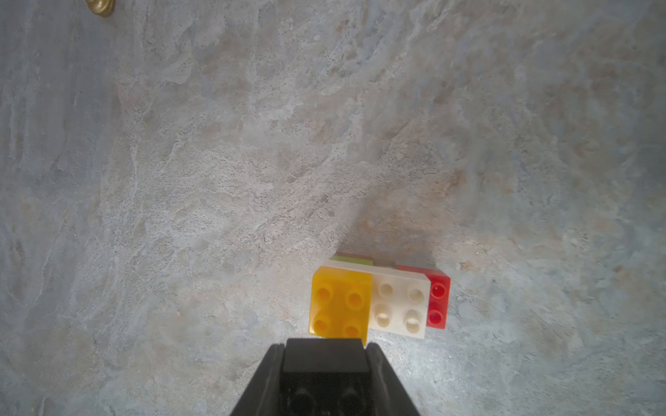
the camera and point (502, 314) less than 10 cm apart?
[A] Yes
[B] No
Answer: B
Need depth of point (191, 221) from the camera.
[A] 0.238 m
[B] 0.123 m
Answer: A
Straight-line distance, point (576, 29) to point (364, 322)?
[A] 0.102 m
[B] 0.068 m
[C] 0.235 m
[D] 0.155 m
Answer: C
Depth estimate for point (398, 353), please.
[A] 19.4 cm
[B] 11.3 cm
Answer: A
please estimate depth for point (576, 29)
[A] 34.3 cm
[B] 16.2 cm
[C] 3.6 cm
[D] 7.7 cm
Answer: B
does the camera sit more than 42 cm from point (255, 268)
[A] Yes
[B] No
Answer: B
